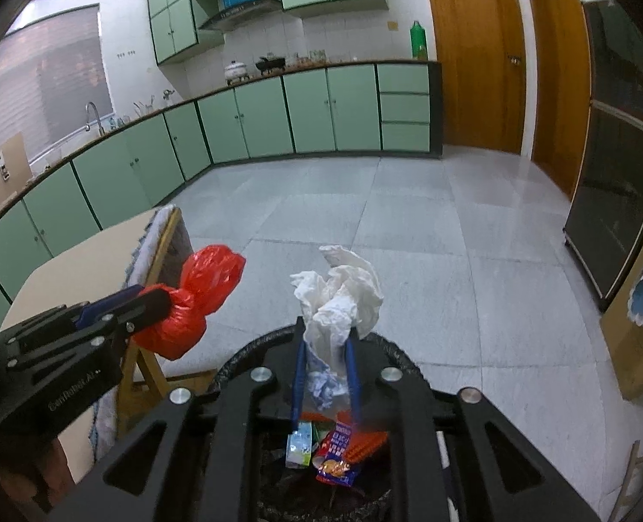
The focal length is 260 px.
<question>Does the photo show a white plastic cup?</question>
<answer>nope</answer>
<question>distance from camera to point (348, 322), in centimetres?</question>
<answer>Approximately 10.8 centimetres.</answer>
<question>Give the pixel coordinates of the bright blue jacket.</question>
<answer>I can't find the bright blue jacket in this picture.</answer>
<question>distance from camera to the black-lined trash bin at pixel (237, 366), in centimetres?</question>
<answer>I'd say 39.9 centimetres.</answer>
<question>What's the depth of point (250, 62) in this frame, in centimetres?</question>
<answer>Depth: 197.6 centimetres.</answer>
